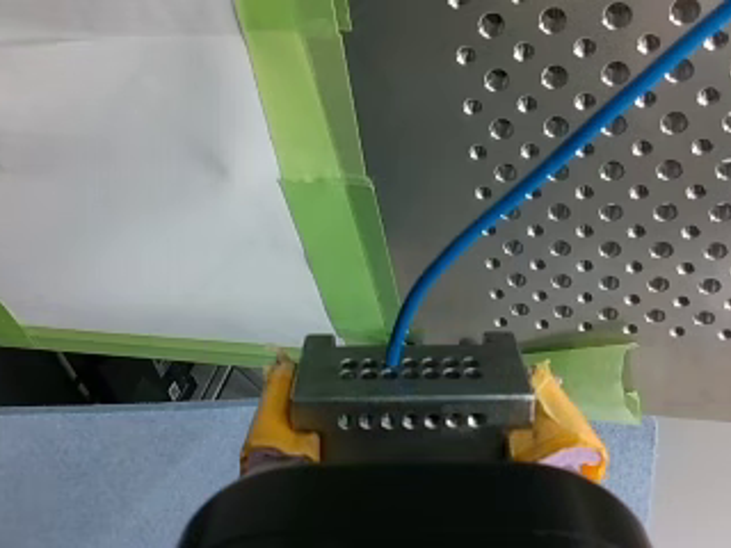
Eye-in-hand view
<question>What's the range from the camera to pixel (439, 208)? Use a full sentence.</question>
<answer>The camera sees pixel (439, 208) at a depth of 11.7 inches.</answer>
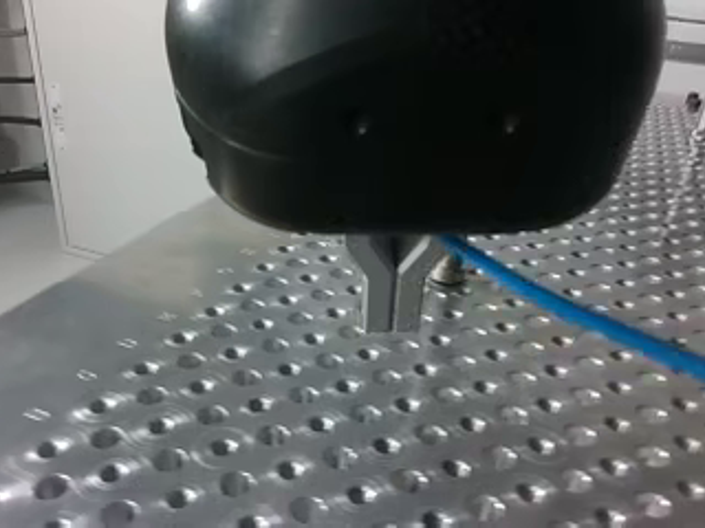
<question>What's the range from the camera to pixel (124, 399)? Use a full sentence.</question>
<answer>The camera sees pixel (124, 399) at a depth of 7.7 inches.</answer>
